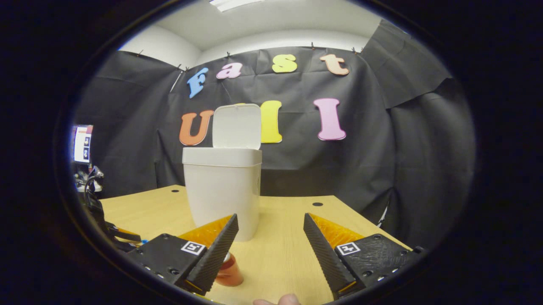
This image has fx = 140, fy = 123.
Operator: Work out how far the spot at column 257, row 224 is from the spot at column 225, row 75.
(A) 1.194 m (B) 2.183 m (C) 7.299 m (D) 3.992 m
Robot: (A)
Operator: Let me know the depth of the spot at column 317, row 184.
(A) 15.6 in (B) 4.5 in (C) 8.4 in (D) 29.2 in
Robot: (D)
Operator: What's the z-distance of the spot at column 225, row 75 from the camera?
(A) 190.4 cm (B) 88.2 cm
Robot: (B)
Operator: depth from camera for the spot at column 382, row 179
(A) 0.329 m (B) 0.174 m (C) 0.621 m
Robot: (C)
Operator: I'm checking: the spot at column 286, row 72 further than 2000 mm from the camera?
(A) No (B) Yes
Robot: (A)
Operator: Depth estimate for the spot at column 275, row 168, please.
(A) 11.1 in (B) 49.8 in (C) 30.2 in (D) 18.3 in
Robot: (C)
